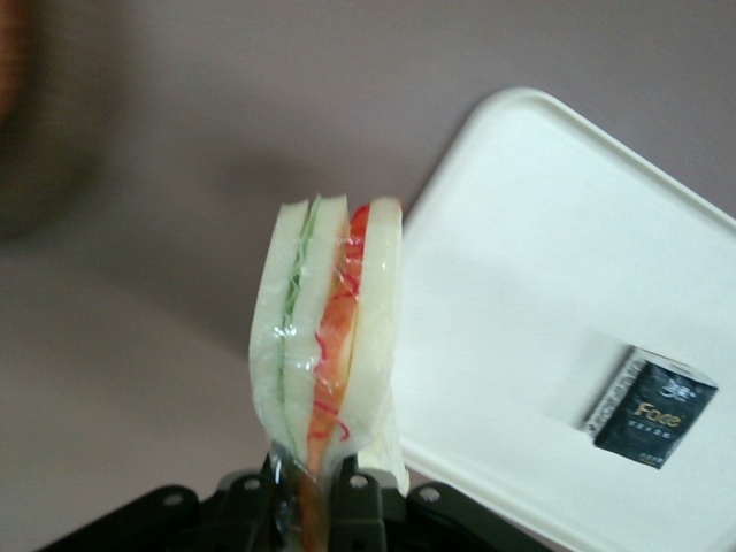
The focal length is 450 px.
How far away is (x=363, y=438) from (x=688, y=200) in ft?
0.889

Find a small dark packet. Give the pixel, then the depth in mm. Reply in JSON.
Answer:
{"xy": [653, 407], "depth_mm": 299}

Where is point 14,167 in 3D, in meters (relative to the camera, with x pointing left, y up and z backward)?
(0.237, 0.076, -0.294)

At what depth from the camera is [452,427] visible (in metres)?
0.337

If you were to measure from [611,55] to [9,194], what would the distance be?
0.394 m

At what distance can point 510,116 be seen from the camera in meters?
0.268

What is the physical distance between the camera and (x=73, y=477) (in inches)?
14.73

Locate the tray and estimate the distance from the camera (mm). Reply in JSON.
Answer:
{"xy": [506, 265], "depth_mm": 296}

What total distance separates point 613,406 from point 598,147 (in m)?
0.174

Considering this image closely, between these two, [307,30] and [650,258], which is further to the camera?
[650,258]

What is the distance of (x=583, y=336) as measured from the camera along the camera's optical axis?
30.9 centimetres

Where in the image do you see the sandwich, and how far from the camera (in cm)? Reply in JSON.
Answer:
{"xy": [329, 334], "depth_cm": 12.4}

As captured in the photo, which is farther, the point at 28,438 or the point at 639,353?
the point at 28,438

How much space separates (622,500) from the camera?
348 mm

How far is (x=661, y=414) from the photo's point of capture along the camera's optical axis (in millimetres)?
300

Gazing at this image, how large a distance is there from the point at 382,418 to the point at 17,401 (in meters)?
0.367

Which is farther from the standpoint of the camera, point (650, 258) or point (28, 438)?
point (28, 438)

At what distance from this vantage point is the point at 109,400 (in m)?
0.349

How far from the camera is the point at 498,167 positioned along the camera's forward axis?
0.910ft

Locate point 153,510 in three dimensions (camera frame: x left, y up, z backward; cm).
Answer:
(5.0, -5.2, -10.1)
